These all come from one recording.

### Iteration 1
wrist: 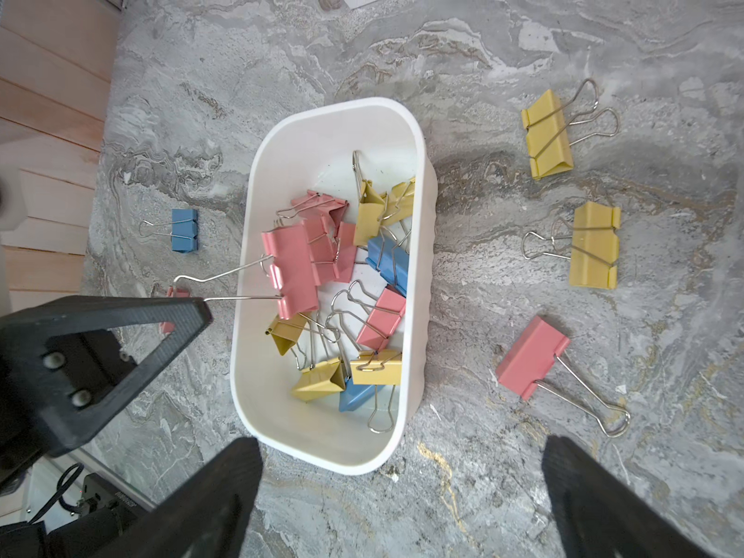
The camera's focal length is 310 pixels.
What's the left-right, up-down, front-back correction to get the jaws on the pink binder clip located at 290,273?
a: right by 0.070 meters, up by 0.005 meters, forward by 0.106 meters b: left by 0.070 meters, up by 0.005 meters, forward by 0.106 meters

b


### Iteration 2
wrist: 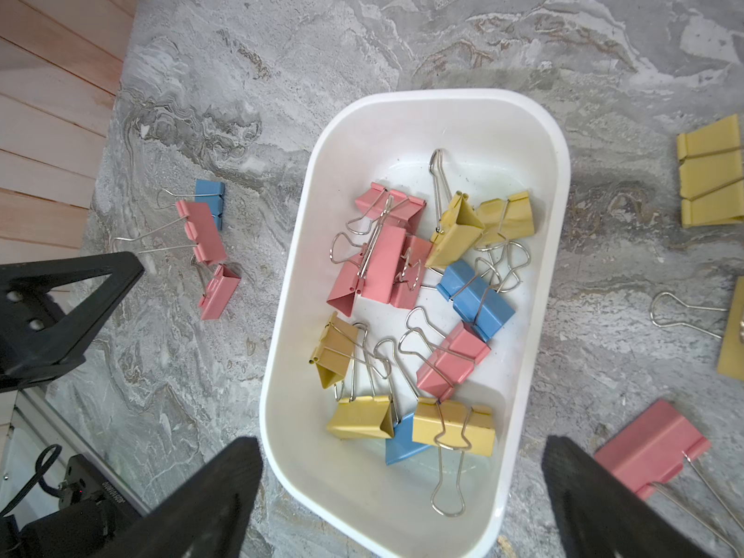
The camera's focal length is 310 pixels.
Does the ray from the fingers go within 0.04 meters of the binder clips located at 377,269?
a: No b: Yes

b

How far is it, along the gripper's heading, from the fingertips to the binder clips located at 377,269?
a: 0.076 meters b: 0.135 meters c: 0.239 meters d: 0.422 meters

b


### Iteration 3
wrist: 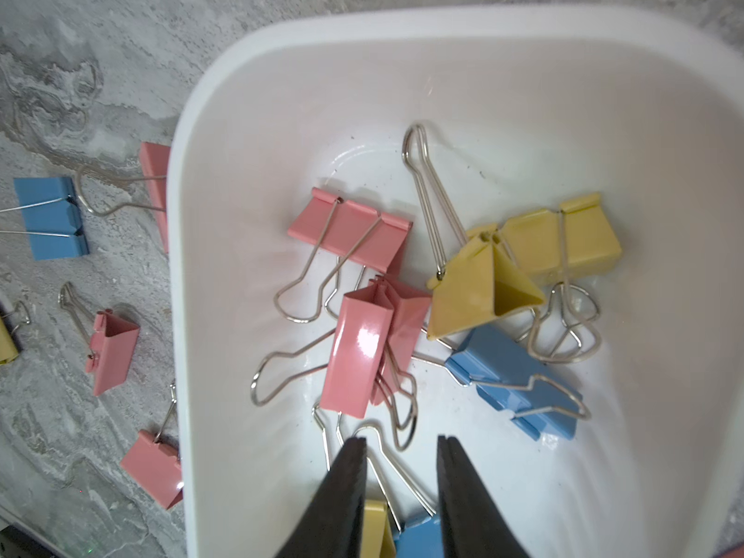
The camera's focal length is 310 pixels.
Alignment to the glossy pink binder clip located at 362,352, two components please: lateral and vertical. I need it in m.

left by 0.017 meters, up by 0.008 meters

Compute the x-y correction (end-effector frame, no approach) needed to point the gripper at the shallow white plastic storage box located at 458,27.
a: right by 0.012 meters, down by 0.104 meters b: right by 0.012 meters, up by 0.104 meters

b

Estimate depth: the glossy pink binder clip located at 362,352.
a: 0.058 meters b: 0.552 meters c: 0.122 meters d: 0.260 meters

c


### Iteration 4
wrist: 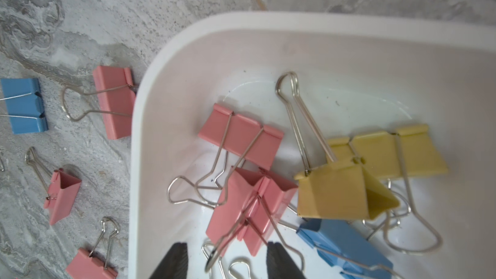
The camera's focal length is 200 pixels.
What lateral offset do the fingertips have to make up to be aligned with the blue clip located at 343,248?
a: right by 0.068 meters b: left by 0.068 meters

a

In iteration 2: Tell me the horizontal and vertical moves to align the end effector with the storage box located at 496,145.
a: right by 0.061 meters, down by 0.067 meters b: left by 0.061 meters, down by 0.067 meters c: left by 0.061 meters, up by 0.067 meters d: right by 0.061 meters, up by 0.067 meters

d

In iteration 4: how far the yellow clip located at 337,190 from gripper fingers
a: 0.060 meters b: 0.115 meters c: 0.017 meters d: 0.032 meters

a

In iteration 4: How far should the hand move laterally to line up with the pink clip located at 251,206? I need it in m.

right by 0.013 meters

